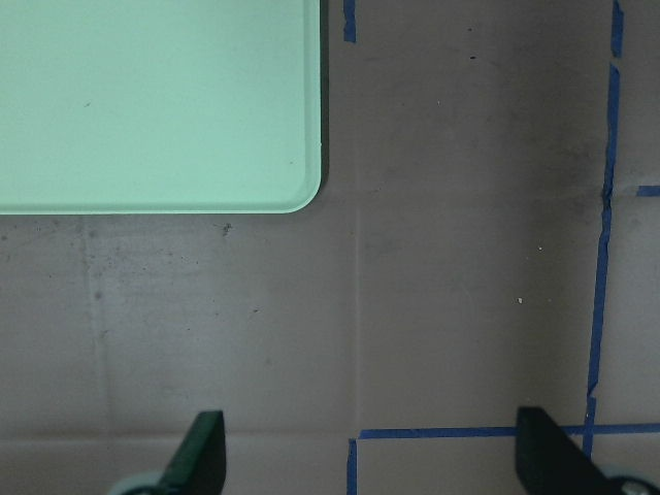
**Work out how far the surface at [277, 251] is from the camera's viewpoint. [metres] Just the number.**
0.446

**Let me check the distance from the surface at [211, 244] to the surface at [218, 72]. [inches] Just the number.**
6.1

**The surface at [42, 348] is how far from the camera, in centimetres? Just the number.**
45.8

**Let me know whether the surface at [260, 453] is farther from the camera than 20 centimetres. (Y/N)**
Y

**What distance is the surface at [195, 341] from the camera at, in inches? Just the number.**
18.1

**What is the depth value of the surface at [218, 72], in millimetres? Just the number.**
420

